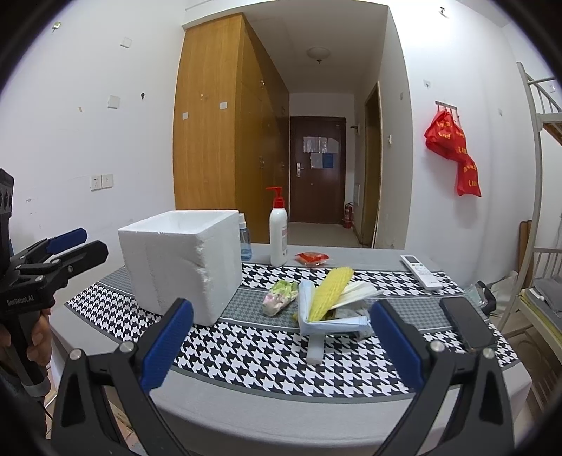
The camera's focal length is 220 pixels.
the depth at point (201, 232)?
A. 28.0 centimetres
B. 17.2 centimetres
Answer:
A
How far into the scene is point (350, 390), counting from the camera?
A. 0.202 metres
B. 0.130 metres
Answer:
A
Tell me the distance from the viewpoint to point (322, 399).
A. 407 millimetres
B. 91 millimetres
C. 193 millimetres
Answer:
C
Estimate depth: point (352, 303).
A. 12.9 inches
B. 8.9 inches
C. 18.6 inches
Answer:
A
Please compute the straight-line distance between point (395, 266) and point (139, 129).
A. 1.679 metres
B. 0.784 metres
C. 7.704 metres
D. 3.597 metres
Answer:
A
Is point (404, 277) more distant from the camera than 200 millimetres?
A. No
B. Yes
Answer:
B
